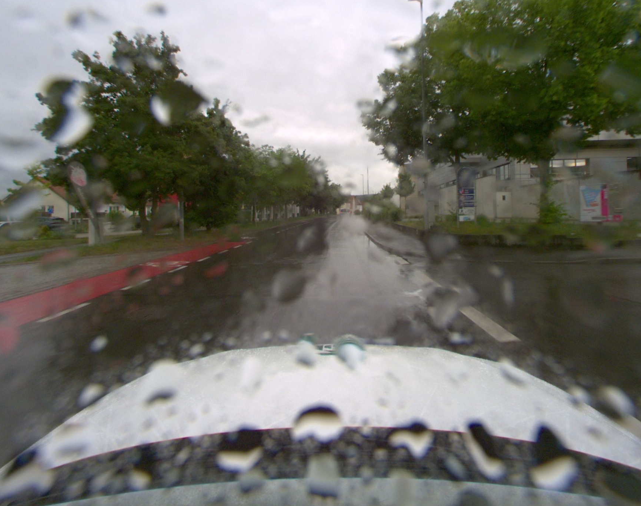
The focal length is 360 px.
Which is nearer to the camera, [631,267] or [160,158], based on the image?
[631,267]

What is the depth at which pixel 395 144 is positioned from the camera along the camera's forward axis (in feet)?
56.0

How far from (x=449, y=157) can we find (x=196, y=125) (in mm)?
11894

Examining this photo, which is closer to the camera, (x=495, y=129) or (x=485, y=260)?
(x=485, y=260)

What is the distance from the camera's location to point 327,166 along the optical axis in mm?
64264

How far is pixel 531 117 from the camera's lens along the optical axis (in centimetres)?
1137

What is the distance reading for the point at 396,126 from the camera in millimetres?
16117

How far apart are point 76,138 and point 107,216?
50104 millimetres

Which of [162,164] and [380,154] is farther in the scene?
[380,154]

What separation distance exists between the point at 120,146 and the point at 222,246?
5431 mm

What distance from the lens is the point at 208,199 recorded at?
75.1 ft

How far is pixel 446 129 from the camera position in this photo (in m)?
16.4

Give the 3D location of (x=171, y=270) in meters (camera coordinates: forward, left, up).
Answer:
(9.42, 3.80, -0.39)

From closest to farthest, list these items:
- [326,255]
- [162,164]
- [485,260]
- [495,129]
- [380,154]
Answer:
[485,260] → [326,255] → [495,129] → [162,164] → [380,154]

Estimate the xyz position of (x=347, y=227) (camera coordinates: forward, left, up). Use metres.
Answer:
(59.91, -4.52, 4.43)

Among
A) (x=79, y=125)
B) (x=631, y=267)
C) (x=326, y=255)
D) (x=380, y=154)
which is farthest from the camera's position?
(x=380, y=154)

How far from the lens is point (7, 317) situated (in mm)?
5517

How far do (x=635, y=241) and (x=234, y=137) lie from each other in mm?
19273

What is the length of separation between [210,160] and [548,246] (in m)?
15.4

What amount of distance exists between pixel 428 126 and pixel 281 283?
12.6 m

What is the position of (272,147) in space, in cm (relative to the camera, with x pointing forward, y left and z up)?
(3025, 406, 898)

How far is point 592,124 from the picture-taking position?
13.7 metres

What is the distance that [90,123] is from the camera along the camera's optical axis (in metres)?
13.0
